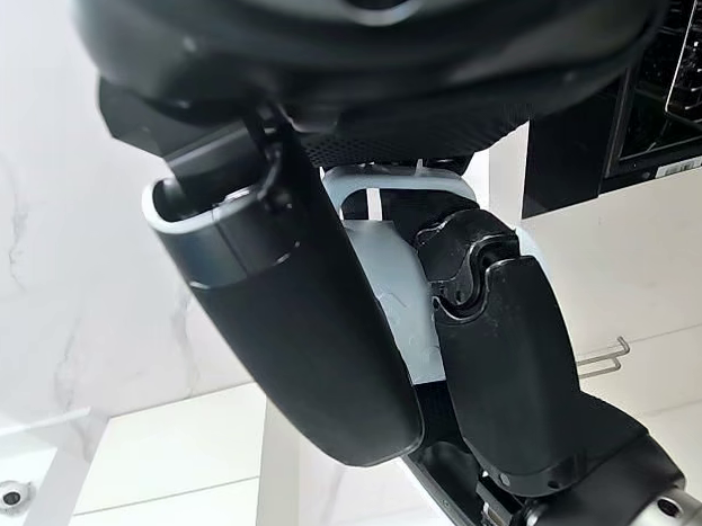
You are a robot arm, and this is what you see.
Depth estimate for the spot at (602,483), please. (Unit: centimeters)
9.1 cm
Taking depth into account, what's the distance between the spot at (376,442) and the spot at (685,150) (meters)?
0.505 m
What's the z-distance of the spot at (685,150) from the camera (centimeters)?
37.9 cm
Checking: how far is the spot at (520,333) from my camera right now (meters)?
0.086 m
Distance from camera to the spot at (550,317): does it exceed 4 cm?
Yes
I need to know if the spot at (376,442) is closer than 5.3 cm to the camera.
No
